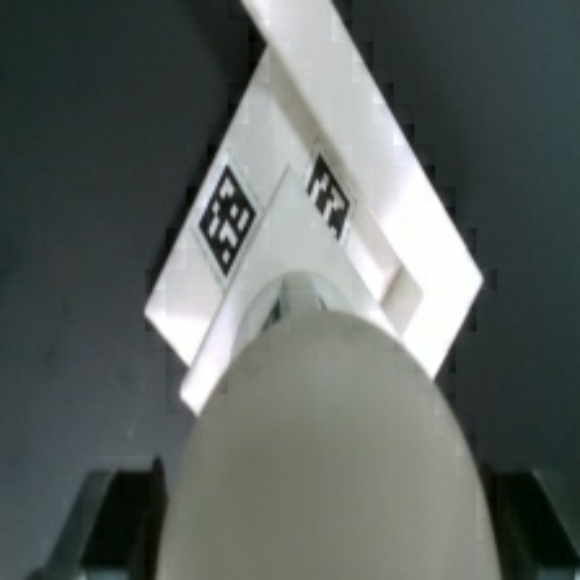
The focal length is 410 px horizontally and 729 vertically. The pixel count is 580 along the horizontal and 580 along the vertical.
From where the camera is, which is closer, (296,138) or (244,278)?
(244,278)

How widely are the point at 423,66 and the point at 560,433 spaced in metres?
0.153

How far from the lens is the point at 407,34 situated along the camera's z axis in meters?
0.194

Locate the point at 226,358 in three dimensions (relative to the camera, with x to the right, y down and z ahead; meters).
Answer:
(-0.023, 0.014, 0.141)

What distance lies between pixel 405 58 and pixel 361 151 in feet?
0.156

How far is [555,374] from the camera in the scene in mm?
236

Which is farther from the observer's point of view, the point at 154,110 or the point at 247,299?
the point at 154,110

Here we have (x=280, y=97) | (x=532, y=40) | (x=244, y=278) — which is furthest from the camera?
(x=532, y=40)

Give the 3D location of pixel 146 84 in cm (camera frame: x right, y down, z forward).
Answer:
(-6.5, -5.0, 18.0)

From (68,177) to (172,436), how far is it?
84 mm

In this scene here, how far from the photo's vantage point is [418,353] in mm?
194

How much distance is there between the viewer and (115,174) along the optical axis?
0.184 metres

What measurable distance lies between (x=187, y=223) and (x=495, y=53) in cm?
15.6

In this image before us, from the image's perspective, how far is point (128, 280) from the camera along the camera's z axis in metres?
0.192

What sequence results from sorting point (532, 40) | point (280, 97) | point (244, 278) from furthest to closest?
point (532, 40), point (280, 97), point (244, 278)

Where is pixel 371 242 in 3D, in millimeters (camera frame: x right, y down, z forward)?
(37, -12, 197)

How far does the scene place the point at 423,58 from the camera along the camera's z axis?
0.196 meters

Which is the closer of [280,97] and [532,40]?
[280,97]

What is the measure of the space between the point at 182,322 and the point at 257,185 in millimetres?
51

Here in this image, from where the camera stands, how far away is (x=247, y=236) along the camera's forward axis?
0.177 metres

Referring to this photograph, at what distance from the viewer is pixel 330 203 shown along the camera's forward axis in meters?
0.188

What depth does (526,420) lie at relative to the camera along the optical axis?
238mm
